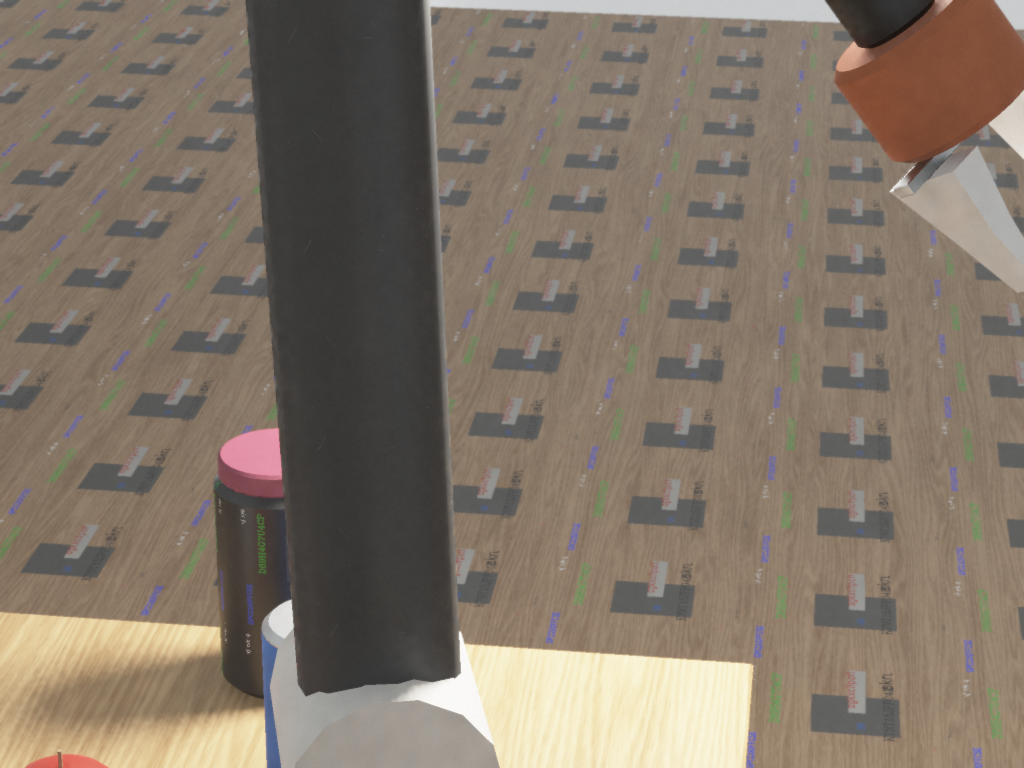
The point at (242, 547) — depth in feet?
4.9 feet
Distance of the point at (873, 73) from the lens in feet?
3.7 feet
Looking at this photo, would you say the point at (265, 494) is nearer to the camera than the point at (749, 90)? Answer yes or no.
yes
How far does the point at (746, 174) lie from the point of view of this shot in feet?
15.5 feet
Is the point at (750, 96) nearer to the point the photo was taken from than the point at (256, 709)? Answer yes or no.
no
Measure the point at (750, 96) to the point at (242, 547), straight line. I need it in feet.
12.7 feet
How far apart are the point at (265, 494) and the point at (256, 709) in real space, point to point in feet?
0.5 feet
